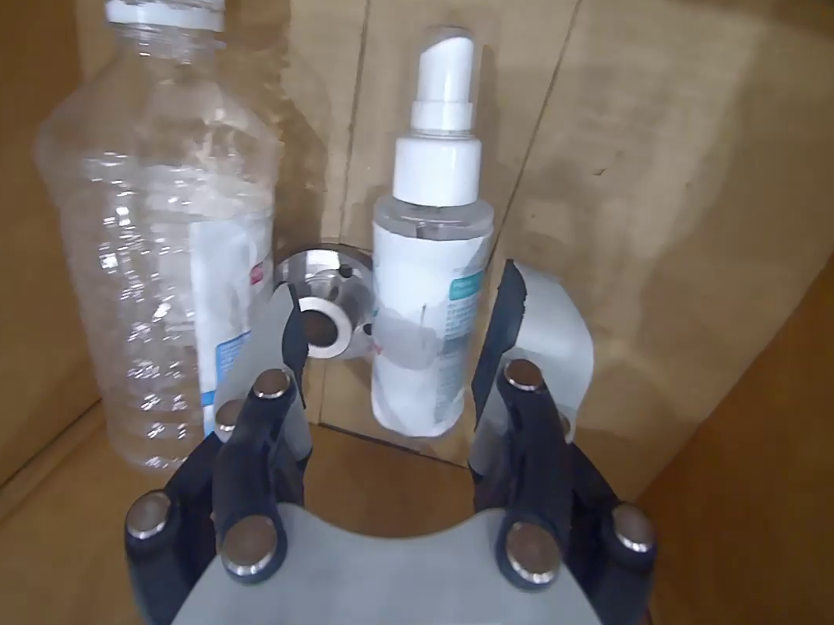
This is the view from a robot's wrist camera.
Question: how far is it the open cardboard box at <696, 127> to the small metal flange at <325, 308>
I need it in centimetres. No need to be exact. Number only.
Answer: 14

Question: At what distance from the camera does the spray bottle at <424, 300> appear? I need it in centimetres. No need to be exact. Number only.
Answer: 12

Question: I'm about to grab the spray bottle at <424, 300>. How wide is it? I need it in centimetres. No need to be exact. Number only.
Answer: 4

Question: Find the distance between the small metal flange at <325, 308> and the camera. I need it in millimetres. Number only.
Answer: 142

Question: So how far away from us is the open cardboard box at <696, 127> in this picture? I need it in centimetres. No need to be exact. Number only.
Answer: 11

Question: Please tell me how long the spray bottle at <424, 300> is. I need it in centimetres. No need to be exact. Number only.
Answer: 13

